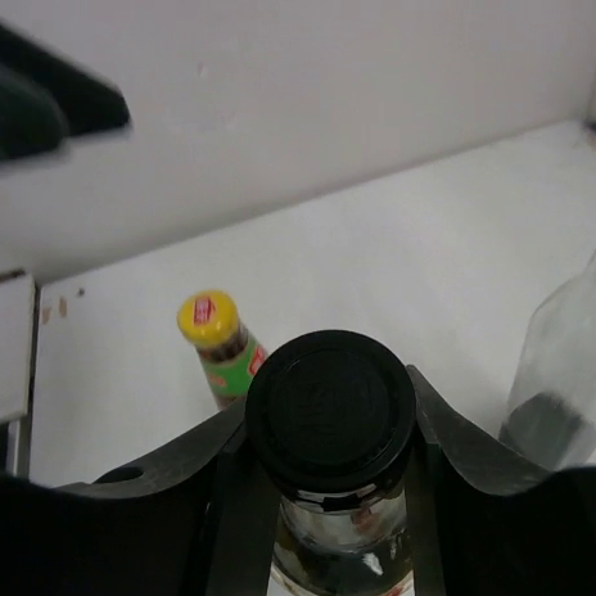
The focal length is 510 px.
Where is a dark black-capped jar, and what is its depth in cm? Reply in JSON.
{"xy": [330, 401], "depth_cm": 10.1}
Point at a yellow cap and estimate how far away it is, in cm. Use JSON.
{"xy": [208, 315], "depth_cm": 27.9}
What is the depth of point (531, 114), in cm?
64.1
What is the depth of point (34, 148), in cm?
11.2
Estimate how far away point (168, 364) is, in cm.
49.5
